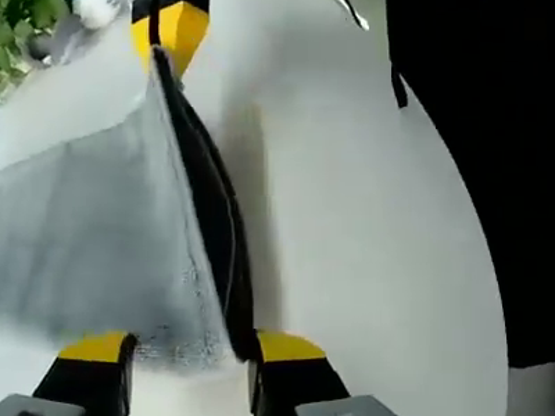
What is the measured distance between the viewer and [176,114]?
133 millimetres

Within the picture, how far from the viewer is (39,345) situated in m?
0.121

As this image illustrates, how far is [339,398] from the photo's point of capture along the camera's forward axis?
0.218ft

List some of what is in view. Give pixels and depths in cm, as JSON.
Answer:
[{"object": "plant", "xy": [17, 0], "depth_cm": 29.8}]

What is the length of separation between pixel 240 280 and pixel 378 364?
0.244 feet

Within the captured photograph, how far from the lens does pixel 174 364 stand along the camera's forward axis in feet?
0.377

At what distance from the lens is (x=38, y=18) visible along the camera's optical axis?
35.2 centimetres

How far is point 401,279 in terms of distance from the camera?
12.9 cm

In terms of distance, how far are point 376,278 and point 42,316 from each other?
0.189m

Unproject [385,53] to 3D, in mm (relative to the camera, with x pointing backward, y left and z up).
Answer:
(-220, -102, 129)

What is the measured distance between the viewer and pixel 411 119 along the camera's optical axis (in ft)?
0.582

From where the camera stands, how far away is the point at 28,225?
170mm

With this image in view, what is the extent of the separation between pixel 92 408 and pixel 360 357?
0.105 metres

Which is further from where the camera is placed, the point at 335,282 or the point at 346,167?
the point at 346,167

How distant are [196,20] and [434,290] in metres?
0.194

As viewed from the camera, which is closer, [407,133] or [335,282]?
[335,282]

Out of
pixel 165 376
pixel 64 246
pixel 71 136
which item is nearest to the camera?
pixel 165 376

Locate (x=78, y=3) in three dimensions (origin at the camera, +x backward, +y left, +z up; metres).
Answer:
(-0.393, 0.379, 0.435)
